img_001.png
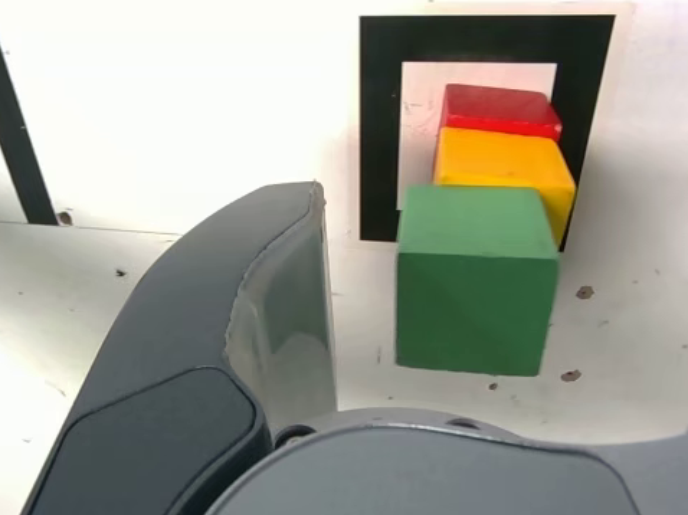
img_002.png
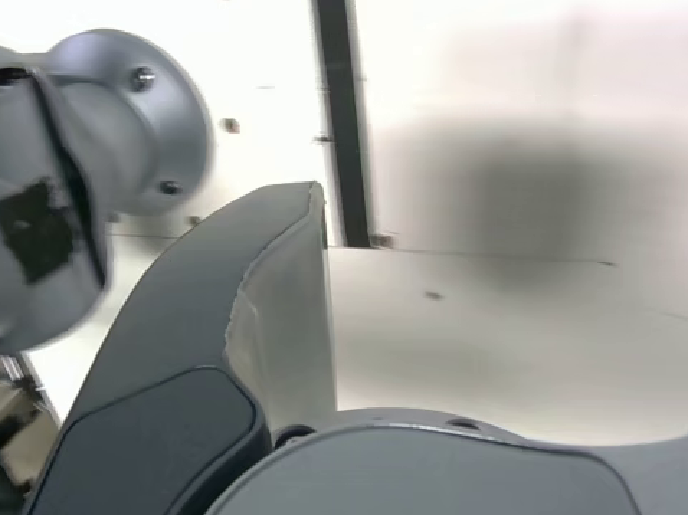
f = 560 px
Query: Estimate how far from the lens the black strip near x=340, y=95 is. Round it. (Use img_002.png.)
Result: Approx. 11 inches.
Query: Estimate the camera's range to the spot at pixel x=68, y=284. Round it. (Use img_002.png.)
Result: Approx. 9 inches.
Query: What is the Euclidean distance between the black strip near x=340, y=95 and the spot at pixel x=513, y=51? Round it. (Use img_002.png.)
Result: Approx. 3 inches.
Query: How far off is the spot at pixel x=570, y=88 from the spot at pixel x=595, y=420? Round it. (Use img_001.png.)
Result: Approx. 8 inches.
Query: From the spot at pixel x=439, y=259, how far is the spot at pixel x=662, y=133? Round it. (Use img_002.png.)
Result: Approx. 5 inches.
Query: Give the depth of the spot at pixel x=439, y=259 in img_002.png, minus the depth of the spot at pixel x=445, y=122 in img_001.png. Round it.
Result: 4 inches.
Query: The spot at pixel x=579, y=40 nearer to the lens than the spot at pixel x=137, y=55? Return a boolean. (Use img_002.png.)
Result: True
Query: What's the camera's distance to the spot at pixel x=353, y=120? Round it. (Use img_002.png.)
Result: Approx. 11 inches.
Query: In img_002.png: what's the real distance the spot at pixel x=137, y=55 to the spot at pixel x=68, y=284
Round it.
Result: Approx. 5 inches.
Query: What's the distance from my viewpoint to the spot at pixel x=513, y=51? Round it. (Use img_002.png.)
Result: Approx. 10 inches.
